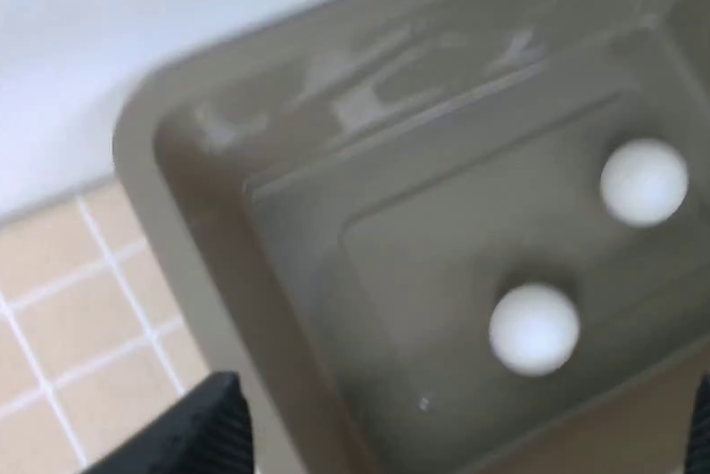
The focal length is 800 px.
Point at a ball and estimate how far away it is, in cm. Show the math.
Location: (536, 314)
Edges: (534, 284), (534, 376)
Apparent size = 376 - 284 = 92 px
Physical size ~ 4.0 cm
Distance from the camera = focal length * physical size / apparent size = 800 * 4.0 / 92 = 34.8 cm
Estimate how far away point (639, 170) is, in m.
0.37
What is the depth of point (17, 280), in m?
0.35
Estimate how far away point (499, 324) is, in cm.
35.0
